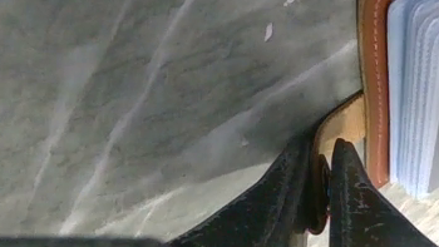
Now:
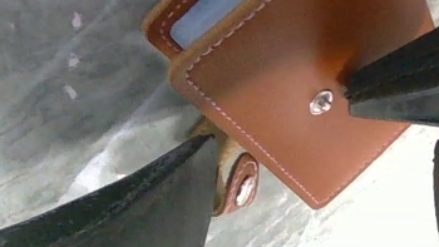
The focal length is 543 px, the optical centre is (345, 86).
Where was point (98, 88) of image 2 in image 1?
[291, 36]
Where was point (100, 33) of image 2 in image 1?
out of view
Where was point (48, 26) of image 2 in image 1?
out of view
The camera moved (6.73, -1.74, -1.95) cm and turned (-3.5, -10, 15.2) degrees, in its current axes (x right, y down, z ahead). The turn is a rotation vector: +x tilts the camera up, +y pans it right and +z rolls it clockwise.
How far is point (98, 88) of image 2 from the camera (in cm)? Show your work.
Same point in image 1: (291, 36)
Lens distortion: small
With the camera's turn undone = (291, 36) rotated by (3.5, 10, -15.2) degrees = (369, 6)
Shift in x = 369 - 98 = 271 px
Pixels from centre = 369 - 345 = 24 px
Depth = (focal length · move right - pixels from centre · move ahead) / shift = (543 · 6.73 - 24 · (-1.95)) / 271 = (3654.39 - (-46.8)) / 271 = 3701.19 / 271 = 13.7 cm
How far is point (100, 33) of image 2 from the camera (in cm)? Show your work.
Same point in image 1: out of view, so can't triangulate
Depth by eye ≈ 12.8 cm
